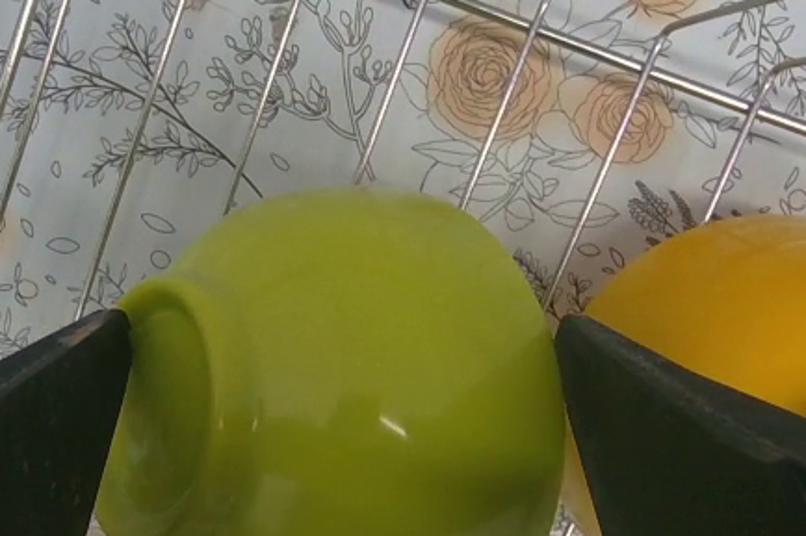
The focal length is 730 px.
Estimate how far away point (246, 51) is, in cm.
22.0
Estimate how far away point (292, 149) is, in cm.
22.2
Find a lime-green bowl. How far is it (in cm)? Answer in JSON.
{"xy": [333, 477], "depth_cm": 11.9}
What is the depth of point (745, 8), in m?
0.209
